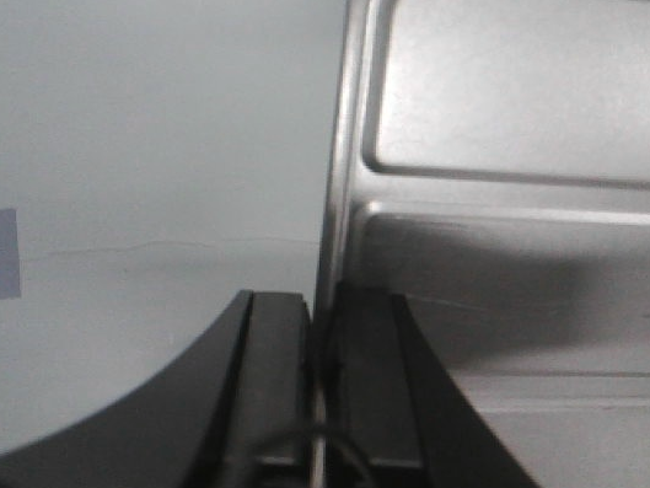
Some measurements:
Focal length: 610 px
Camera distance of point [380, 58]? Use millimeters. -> 113 millimeters
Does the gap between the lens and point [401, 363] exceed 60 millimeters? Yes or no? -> Yes
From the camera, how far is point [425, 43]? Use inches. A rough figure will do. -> 4 inches
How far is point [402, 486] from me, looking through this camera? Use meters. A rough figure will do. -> 0.07 meters
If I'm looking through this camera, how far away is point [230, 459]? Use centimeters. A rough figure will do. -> 8 centimeters
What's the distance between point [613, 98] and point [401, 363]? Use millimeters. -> 74 millimeters
